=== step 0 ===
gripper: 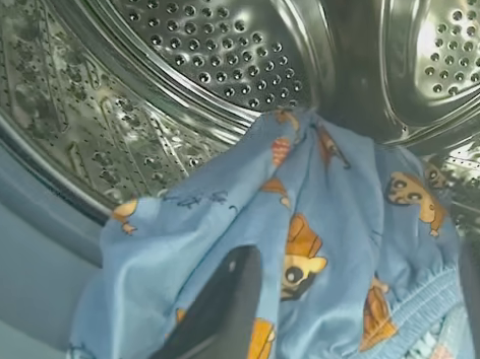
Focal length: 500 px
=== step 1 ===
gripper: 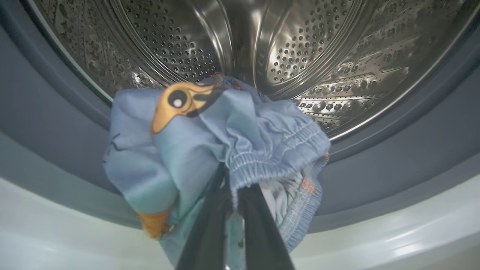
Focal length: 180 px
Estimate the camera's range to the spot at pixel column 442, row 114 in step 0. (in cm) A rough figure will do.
Around 44 cm.
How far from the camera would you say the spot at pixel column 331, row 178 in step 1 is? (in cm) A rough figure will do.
Roughly 16 cm.
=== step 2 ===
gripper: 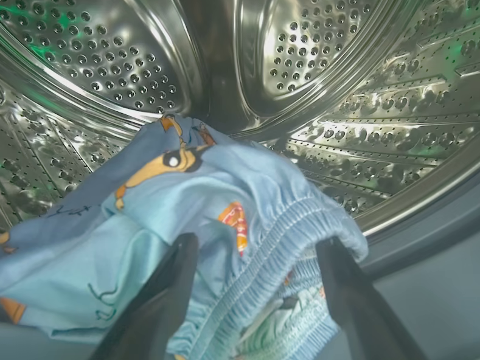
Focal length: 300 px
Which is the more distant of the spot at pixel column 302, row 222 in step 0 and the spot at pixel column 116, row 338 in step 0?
the spot at pixel column 302, row 222 in step 0
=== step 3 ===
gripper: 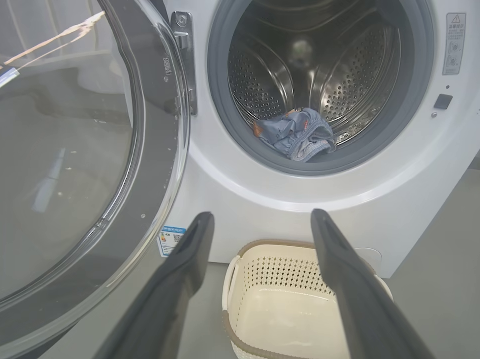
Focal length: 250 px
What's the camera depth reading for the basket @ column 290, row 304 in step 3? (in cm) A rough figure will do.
Roughly 55 cm.
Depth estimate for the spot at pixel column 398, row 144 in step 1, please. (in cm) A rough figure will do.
It's roughly 14 cm from the lens.
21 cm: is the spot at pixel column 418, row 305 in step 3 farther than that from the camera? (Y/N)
Y
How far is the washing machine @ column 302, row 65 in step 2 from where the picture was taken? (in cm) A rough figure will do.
About 35 cm from the camera.
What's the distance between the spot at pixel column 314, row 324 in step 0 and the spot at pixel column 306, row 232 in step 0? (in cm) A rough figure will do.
Roughly 4 cm.
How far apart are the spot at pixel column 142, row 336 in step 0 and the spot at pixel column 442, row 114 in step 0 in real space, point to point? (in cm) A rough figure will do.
Roughly 35 cm.
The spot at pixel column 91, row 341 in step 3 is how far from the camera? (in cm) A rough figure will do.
About 48 cm from the camera.
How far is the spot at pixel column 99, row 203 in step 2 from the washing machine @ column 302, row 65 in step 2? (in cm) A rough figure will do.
It's about 30 cm.
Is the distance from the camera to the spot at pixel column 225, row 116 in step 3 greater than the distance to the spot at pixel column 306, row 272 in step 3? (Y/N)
N
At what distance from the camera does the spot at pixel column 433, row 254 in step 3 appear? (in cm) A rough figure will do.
About 63 cm from the camera.
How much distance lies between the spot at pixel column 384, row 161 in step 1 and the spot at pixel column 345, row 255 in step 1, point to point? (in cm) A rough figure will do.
~10 cm
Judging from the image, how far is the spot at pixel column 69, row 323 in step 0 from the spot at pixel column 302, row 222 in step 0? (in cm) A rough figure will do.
9 cm
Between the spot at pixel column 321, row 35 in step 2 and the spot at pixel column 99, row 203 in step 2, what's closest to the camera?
It looks like the spot at pixel column 99, row 203 in step 2 is nearer.
